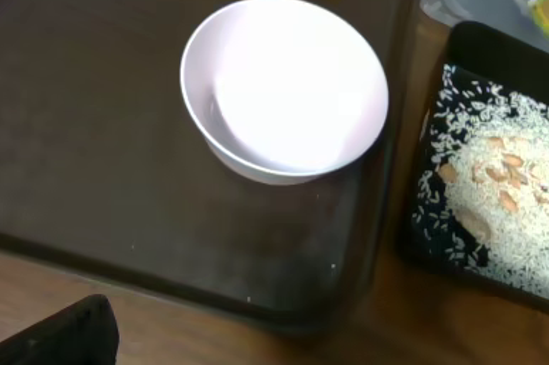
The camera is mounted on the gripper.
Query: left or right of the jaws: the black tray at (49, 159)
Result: left
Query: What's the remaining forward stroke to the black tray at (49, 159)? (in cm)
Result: 16.3
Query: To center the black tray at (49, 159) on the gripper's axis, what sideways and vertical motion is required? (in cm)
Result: left 16.2, then down 3.4
